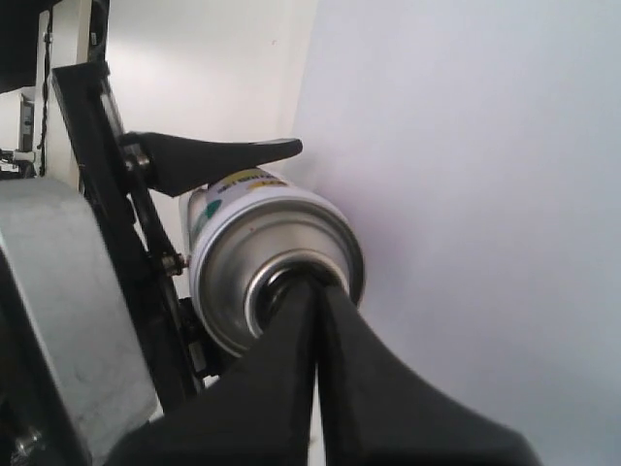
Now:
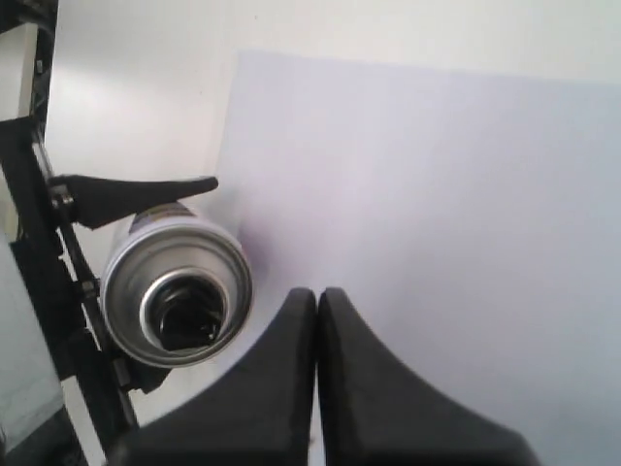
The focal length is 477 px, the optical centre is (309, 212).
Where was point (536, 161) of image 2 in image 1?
out of view
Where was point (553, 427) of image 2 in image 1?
out of view
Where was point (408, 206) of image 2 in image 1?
[584, 156]
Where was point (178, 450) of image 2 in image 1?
on the gripper
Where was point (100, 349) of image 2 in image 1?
[176, 329]
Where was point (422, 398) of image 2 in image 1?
on the gripper
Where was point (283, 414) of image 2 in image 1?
on the gripper
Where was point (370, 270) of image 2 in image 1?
[516, 242]
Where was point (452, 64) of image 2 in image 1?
out of view
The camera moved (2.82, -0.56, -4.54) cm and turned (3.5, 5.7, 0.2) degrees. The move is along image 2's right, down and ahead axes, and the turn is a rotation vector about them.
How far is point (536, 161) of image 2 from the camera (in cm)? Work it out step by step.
Same point in image 1: out of view, so can't triangulate
Estimated depth ≈ 16.6 cm
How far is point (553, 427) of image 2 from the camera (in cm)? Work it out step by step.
Same point in image 1: out of view, so can't triangulate
Estimated depth ≈ 15.8 cm
